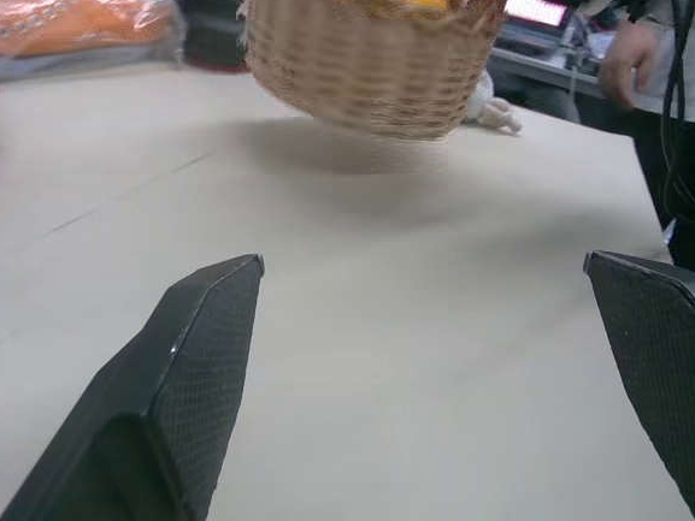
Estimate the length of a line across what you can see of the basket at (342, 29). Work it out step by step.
True size ≈ 17.5 cm
Edge pixels: (247, 8), (485, 61)
Apparent size = √((485 - 247)² + (61 - 8)²) = 244 px
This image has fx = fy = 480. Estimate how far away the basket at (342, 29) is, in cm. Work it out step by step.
Distance from the camera = focal length × true size / apparent size = 480 × 17.5 / 244 = 34.4 cm
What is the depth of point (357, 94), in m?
0.329
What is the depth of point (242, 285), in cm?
9.0
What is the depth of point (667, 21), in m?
0.339
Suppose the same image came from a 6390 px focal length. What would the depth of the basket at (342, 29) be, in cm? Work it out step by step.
Distance from the camera = focal length × true size / apparent size = 6390 × 17.5 / 244 = 458.3 cm
